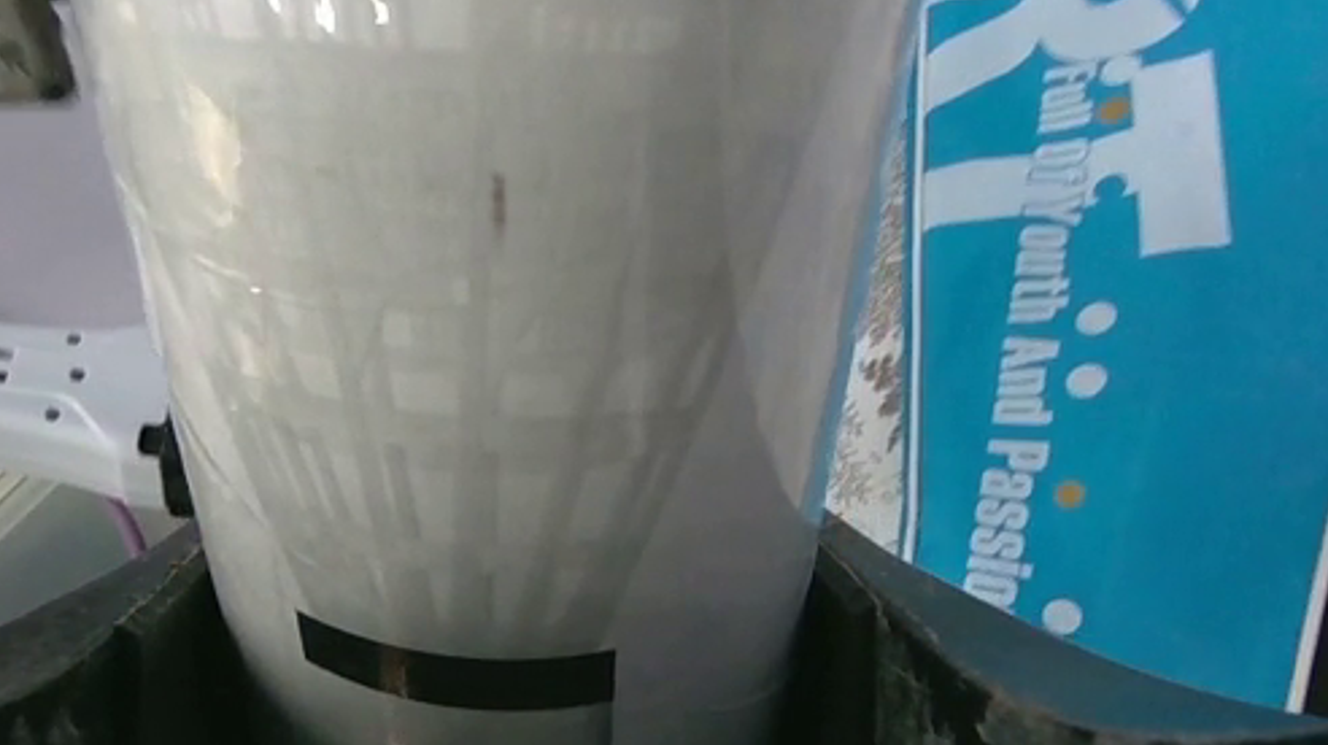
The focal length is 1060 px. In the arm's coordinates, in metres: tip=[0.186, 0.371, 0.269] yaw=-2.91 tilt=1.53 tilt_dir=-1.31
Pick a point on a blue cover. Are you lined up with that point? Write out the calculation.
Blue cover: at (1145, 125)
Spot straight below the gripper: (511, 505)
Gap right in the image: about 0.109 m
Gap up in the image: about 0.215 m
Image right, in the arm's axes = (cos(yaw), sin(yaw)) = (cos(-2.91), sin(-2.91)) = (-0.973, -0.230)
Image up, in the arm's axes = (-sin(yaw), cos(yaw)) = (0.230, -0.973)
Move = gap right * image right + gap up * image up = 0.109 * (-0.973, -0.230) + 0.215 * (0.230, -0.973) = (-0.057, -0.234) m
Goal = tip + move = (0.186, 0.371) + (-0.057, -0.234) = (0.129, 0.137) m
Length of the move = sqrt((-0.057)^2 + (-0.234)^2) = 0.241 m
Lined up (within 0.02 m)? 0.241 >= 0.02, so no
